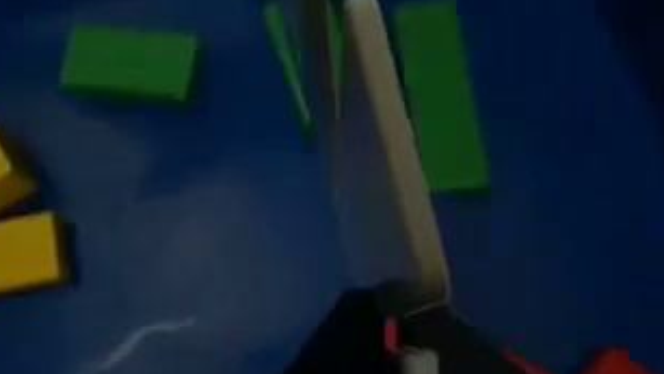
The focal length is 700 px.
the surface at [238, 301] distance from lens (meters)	0.316
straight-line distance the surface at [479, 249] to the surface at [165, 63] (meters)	0.169
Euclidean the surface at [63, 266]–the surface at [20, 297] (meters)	0.030
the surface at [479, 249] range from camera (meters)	0.323
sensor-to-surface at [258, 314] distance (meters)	0.314
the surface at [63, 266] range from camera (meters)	0.303
